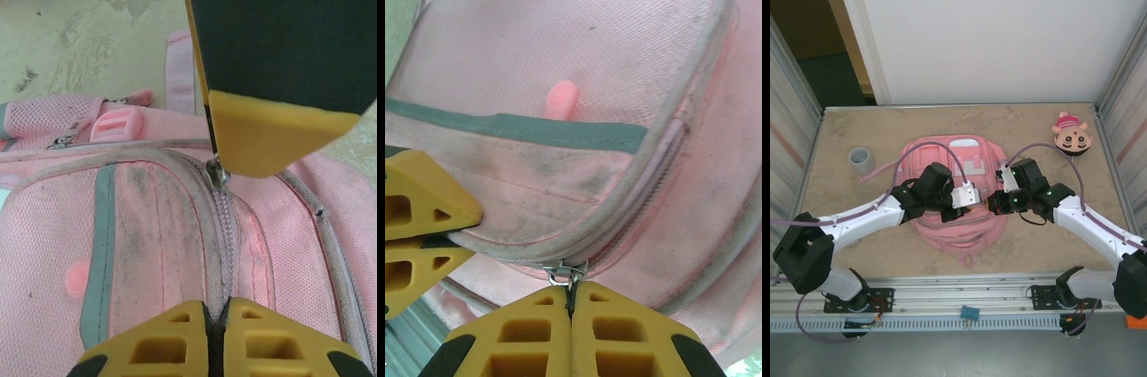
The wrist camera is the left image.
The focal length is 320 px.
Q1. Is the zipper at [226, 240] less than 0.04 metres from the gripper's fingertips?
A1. Yes

